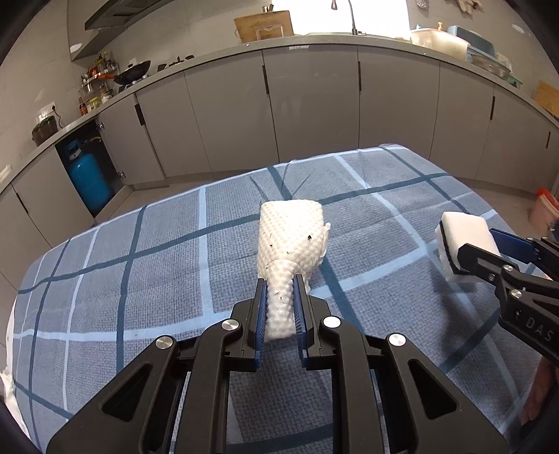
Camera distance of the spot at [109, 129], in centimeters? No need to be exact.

Approximately 108 centimeters.

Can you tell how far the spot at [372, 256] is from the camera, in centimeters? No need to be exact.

Somewhere near 18 centimeters.

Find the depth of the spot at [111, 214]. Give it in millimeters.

Maybe 1330 millimeters.

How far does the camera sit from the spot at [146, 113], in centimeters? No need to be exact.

Its depth is about 101 centimeters.

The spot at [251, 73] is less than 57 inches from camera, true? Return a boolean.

true

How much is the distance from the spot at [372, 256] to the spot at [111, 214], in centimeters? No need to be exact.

They're about 180 centimeters apart.

